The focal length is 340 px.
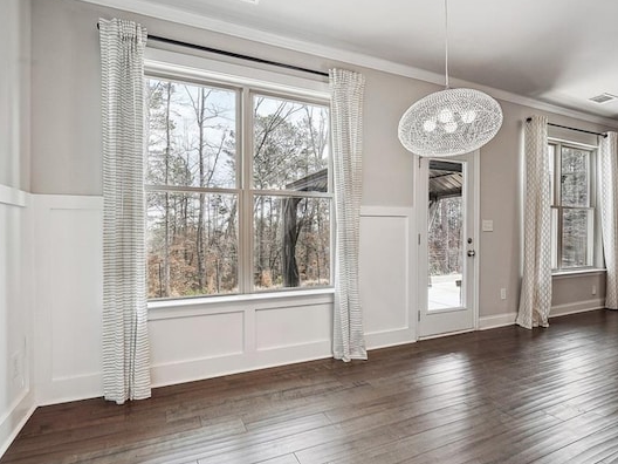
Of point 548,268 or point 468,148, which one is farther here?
point 548,268

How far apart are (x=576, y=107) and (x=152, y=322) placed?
5.81 meters

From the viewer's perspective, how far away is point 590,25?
113 inches

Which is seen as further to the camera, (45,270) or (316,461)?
(45,270)

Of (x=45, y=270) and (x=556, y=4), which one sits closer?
(x=45, y=270)

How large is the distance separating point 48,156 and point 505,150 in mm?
4681

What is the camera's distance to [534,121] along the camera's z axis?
437cm

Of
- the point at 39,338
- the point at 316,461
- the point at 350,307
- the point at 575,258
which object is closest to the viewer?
the point at 316,461

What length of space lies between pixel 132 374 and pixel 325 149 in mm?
2412

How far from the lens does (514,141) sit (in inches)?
173

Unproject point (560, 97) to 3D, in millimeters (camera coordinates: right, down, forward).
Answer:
(3129, -1679, 4481)

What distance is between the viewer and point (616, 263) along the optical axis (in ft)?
17.3

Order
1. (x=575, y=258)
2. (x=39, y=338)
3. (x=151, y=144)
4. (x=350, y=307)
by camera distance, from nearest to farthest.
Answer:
(x=39, y=338) → (x=151, y=144) → (x=350, y=307) → (x=575, y=258)

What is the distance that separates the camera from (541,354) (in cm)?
333

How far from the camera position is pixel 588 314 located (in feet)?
16.3

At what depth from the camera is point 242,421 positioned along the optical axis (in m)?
2.02

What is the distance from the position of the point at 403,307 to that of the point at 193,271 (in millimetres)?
2136

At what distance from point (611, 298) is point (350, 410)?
205 inches

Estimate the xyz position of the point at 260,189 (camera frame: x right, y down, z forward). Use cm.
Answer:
(-43, -37, 290)

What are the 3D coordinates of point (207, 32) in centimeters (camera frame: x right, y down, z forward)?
(-80, -156, 261)

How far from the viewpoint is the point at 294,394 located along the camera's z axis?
2.38 metres

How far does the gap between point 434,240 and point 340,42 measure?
2232mm

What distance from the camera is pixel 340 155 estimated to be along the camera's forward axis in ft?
9.90
